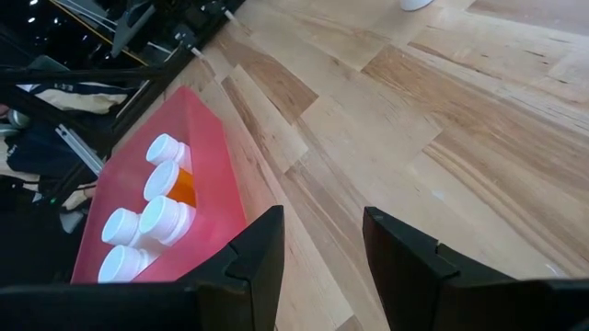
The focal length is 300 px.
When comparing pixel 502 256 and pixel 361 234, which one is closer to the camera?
pixel 502 256

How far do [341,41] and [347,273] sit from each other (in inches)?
10.32

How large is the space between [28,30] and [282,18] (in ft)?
11.661

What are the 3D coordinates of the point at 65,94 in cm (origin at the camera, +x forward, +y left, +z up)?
(133.5, 106.3, 32.3)

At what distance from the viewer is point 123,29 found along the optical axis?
1150 mm

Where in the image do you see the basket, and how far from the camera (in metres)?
[207, 199], 0.253 metres

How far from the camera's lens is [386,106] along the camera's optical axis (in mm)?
257

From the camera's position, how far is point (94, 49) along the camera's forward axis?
303.0 centimetres

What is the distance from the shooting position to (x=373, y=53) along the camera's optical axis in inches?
11.88

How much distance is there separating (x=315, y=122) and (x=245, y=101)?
155 millimetres

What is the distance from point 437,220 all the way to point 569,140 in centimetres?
8.3

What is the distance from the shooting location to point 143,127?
411mm

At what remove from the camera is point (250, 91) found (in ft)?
1.385

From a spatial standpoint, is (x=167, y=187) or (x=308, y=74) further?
(x=308, y=74)

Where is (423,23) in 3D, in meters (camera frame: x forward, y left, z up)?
(0.280, -0.118, 0.135)

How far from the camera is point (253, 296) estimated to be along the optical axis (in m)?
0.062

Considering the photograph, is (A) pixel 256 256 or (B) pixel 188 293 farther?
(A) pixel 256 256

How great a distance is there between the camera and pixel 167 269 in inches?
9.35
